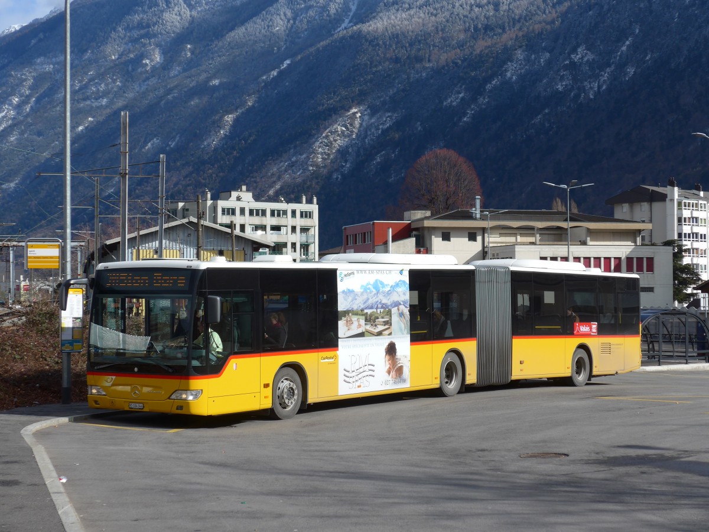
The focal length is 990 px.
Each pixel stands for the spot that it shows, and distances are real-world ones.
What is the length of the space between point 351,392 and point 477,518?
9.91 metres

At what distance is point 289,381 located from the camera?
1727 centimetres

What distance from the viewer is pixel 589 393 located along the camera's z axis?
22.3 m

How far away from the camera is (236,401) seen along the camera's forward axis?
1608 cm

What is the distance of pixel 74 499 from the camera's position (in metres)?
9.60

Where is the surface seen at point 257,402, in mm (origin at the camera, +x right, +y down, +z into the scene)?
(-1626, 2278, 16484)

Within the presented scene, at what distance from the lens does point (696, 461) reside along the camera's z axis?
12055 mm

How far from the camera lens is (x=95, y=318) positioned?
16.6 m

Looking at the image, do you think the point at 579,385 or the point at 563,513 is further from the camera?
the point at 579,385

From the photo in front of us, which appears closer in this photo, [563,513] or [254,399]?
[563,513]

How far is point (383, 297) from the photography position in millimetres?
19797

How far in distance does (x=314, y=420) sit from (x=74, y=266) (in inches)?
2516

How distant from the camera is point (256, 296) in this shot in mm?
16766

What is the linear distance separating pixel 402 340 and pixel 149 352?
6.06m

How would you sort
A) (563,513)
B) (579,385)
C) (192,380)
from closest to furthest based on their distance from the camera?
(563,513)
(192,380)
(579,385)

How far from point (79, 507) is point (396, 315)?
11462mm

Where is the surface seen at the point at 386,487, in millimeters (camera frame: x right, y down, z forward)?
(338, 2369, 10523)

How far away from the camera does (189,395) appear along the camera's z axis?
15438 mm

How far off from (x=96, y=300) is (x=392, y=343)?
612 cm

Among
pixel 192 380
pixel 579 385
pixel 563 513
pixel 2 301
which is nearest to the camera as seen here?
pixel 563 513

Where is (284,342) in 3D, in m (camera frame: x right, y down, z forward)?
(-1.22, 1.33, 17.16)

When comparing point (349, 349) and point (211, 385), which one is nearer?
point (211, 385)

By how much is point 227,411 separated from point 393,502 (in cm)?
665
